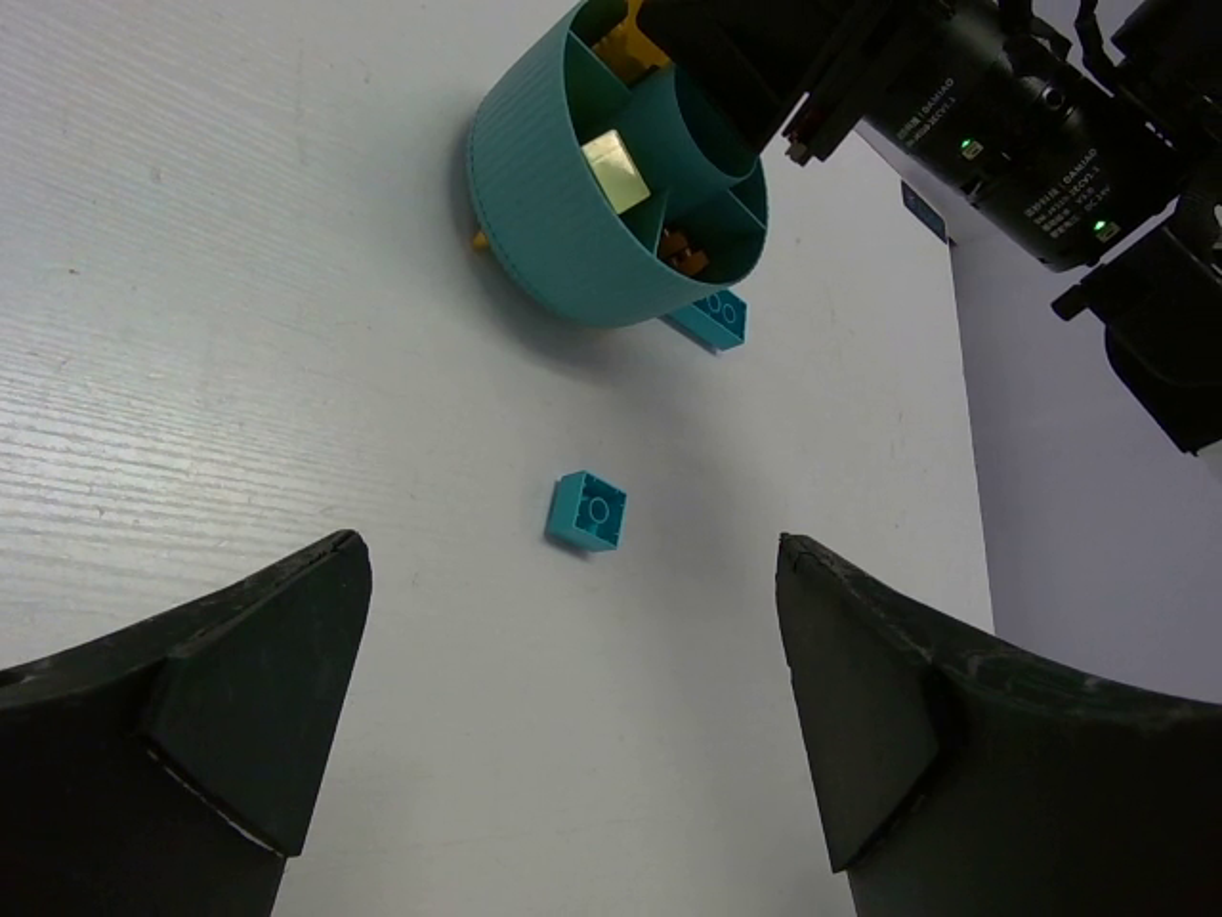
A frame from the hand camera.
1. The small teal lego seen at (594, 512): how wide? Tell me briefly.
Probably around 3.9 centimetres.
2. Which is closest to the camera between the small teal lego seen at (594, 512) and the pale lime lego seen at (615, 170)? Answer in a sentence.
Pretty sure it's the pale lime lego.
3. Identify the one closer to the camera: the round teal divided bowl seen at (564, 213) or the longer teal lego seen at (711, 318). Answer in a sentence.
The round teal divided bowl is nearer the lens.
